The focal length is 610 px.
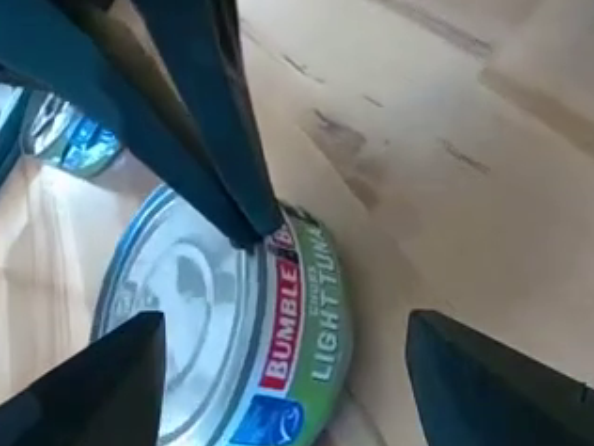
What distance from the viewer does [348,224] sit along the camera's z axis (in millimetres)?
177

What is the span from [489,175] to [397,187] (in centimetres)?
2.7

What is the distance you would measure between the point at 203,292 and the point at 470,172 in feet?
0.237

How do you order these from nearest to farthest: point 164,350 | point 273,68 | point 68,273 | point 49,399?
point 49,399 → point 164,350 → point 273,68 → point 68,273

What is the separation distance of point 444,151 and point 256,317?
0.067m

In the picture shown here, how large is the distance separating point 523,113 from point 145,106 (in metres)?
0.089

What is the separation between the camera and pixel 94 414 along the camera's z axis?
65 millimetres

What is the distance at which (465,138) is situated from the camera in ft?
0.524

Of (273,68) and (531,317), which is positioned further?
(273,68)

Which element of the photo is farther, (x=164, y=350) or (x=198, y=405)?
(x=198, y=405)

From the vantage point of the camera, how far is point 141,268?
0.173m

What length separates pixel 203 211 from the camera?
5.36 inches

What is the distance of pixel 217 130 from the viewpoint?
0.428ft

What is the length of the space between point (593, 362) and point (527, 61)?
0.075 metres

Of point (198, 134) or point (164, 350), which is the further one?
point (198, 134)

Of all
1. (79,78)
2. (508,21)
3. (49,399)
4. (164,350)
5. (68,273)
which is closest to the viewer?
(49,399)

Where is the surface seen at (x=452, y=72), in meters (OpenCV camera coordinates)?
(0.042, -0.041, 0.171)

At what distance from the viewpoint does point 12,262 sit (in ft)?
1.217

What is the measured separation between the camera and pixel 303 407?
144 mm

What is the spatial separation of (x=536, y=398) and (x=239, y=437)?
0.079 m

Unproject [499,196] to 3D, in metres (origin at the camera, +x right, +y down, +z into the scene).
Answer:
(0.046, -0.006, 0.146)

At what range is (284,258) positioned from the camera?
146 millimetres

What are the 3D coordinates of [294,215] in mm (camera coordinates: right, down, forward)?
(-1, -2, 162)
